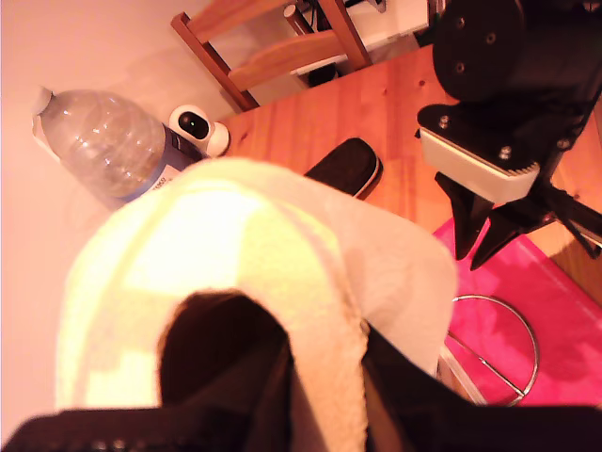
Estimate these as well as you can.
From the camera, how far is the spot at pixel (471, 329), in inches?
20.3 inches

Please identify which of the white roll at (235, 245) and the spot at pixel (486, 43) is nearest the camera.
The white roll at (235, 245)

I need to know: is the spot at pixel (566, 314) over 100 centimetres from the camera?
No

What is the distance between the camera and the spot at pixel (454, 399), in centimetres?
7.9 centimetres

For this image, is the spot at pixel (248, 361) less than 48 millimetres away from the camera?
No

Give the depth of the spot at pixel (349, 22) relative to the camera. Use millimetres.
794 millimetres

